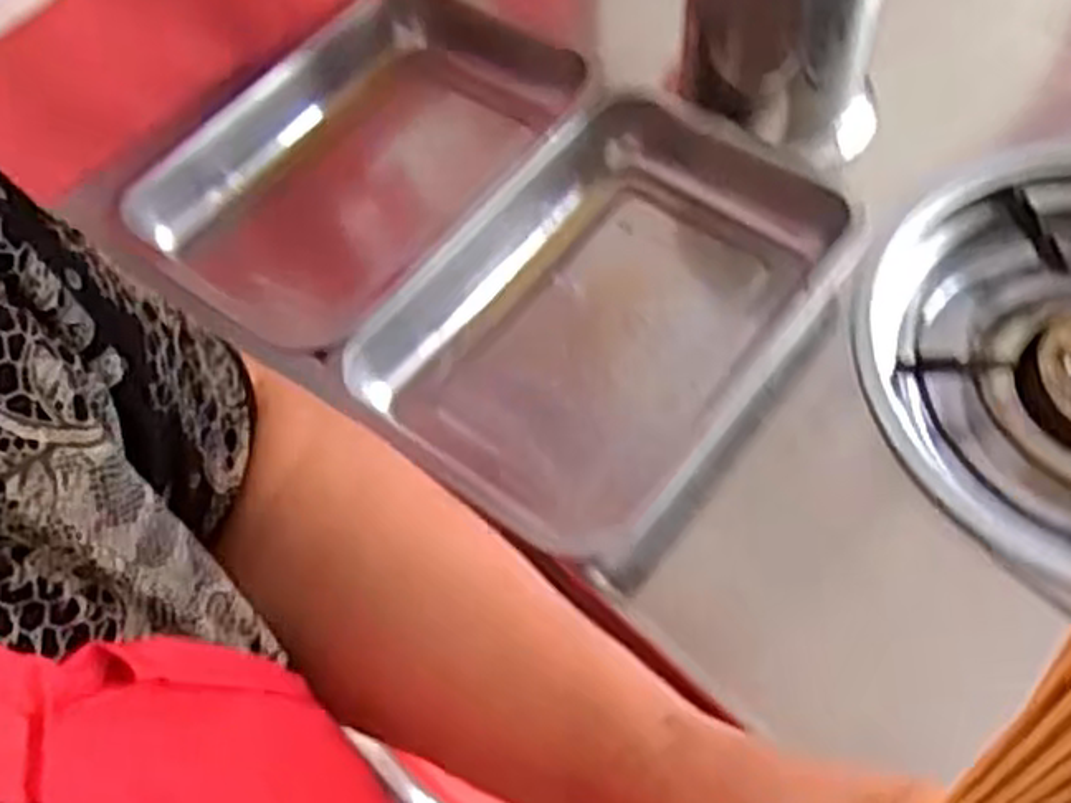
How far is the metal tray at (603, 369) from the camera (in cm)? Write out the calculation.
Edge pixels: (728, 127), (469, 500)
Physical span ≈ 30.0 cm
Apparent span = sqrt((728 - 469)^2 + (500 - 127)^2) = 454 px
Focal length ≈ 1110 px
Depth = focal length * physical span / apparent span = 1110 * 30.0 / 454 = 73.3 cm
